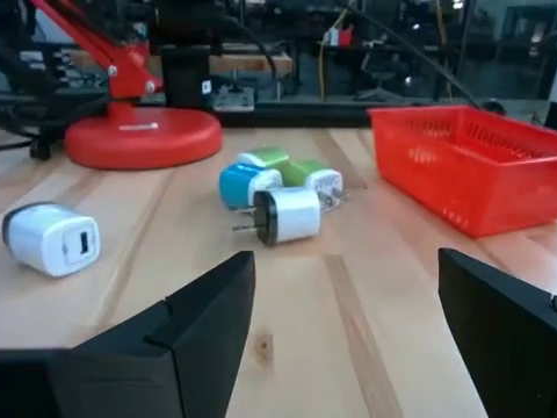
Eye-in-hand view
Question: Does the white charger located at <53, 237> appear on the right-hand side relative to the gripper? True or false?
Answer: false

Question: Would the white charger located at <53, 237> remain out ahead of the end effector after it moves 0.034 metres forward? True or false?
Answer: true

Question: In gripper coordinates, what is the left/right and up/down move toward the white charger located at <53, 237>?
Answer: 0.140 metres left / 0.023 metres down

